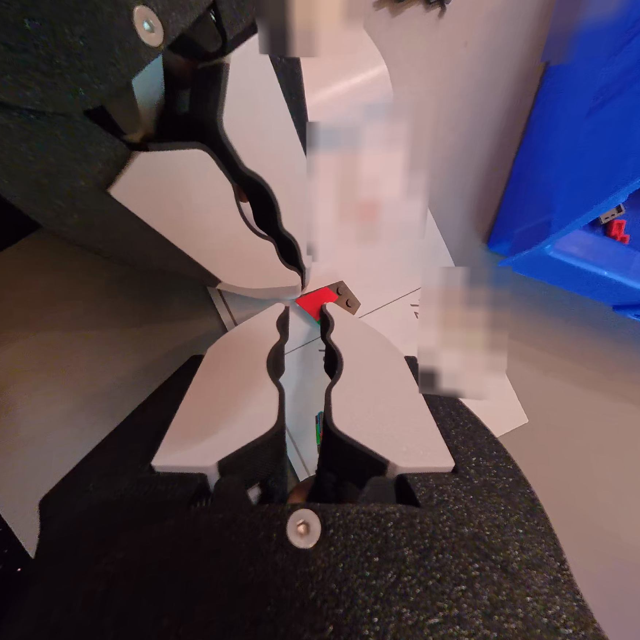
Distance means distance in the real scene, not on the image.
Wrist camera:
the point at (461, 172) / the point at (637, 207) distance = 0.107 meters
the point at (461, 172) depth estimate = 0.170 meters
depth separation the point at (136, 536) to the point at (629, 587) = 0.127 meters
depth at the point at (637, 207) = 0.180 meters
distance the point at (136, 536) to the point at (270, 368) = 0.051 meters
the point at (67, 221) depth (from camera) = 0.063 meters
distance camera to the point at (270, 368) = 0.090 meters
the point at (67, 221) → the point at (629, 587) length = 0.313 meters
